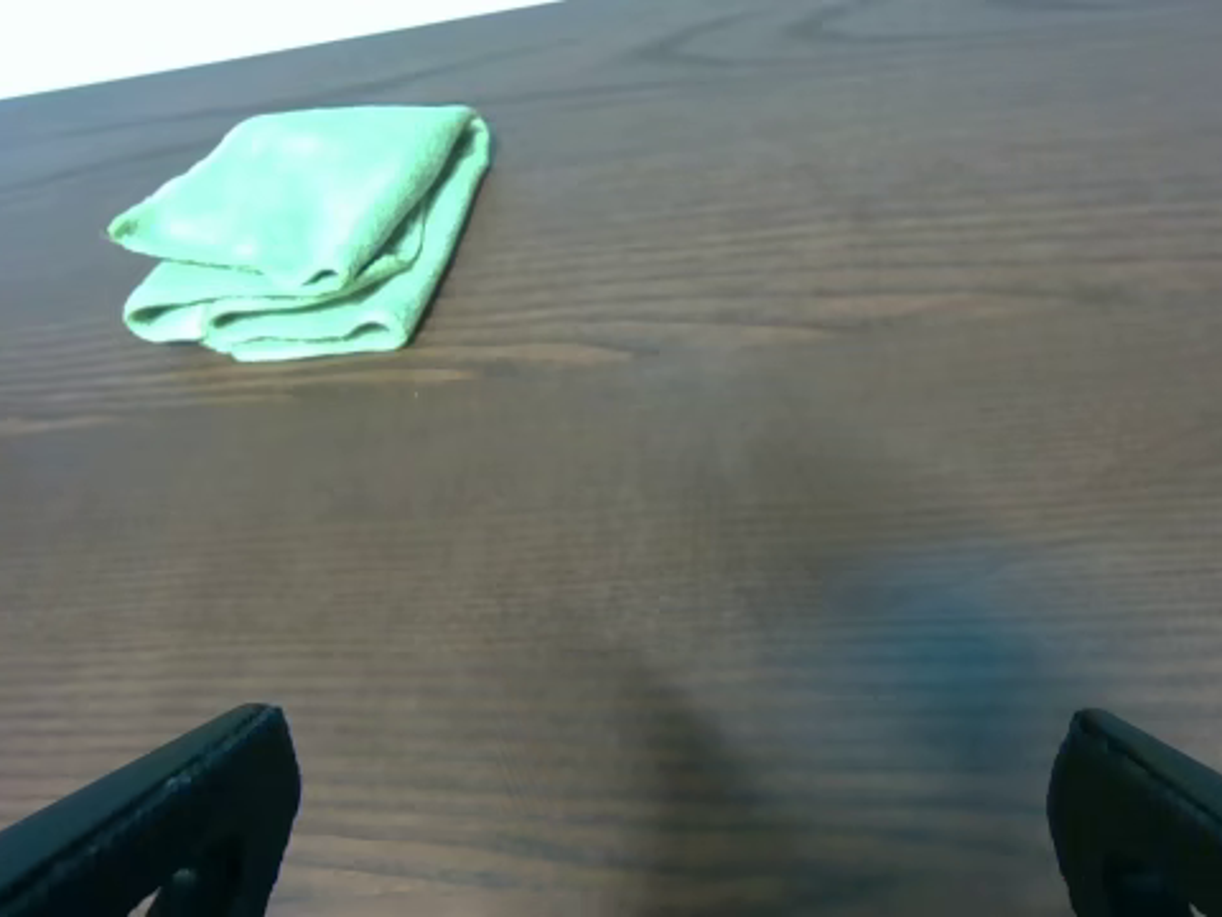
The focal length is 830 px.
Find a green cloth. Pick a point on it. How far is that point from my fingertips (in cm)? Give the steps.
Where the fingertips would meet: at (657, 752), depth ≈ 9.5 cm
Green cloth: at (299, 233), depth ≈ 35.5 cm
Ahead = object depth - fingertip depth = 35.5 - 9.5 = 26.0 cm
Right of the fingertips ≈ -15.7 cm
Down from the fingertips ≈ -13.1 cm
Total distance = √(ahead² + right² + down²) = √(26.0² + (-15.7)² + (-13.1)²) = 33.1 cm
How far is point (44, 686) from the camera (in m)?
0.260
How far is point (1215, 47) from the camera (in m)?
0.379
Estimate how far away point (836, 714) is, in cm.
21.4
